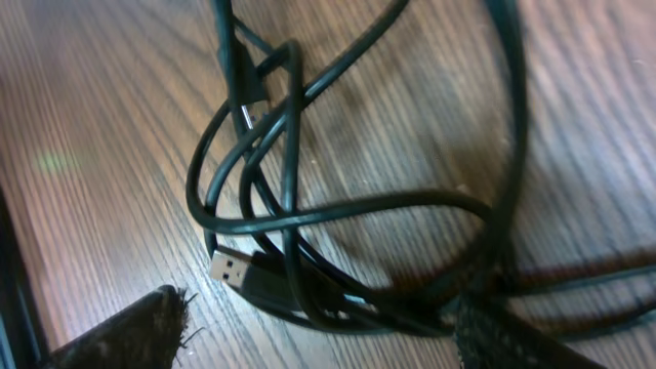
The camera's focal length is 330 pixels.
the USB plug at (231, 270) distance from viewpoint: 11.3 cm
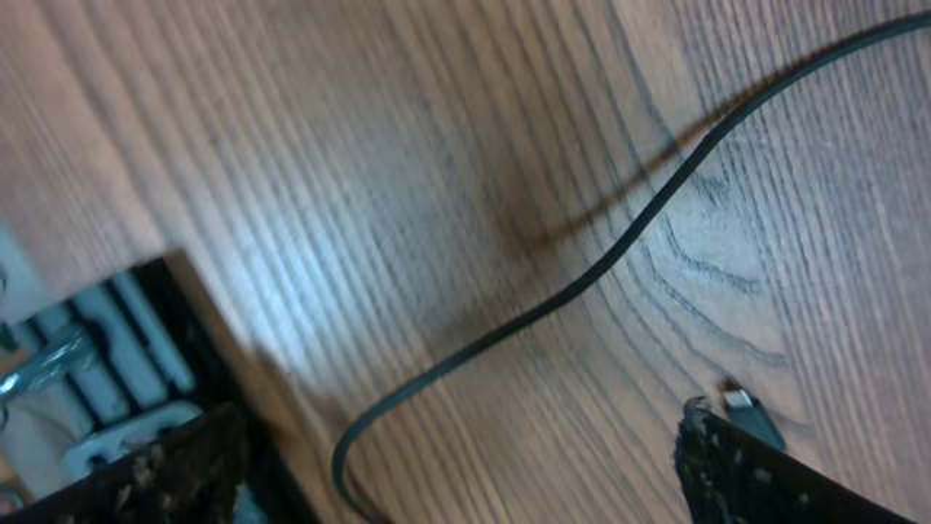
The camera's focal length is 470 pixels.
the plug at (742, 401) distance from viewpoint: 17.0 cm
